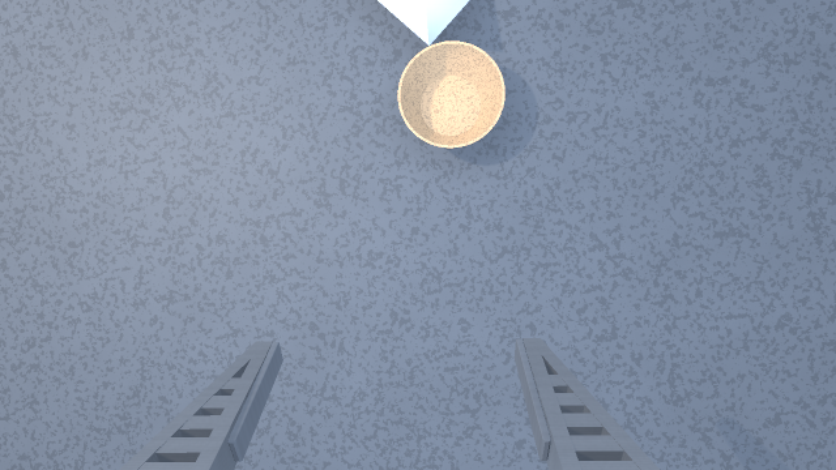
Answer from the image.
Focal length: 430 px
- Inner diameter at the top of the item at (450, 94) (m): 0.081 m
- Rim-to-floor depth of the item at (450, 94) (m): 0.030 m
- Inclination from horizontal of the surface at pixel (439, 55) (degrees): 68 deg
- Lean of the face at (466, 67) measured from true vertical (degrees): 31 deg
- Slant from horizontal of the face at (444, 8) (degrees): 90 deg
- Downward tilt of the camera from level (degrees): 86 deg
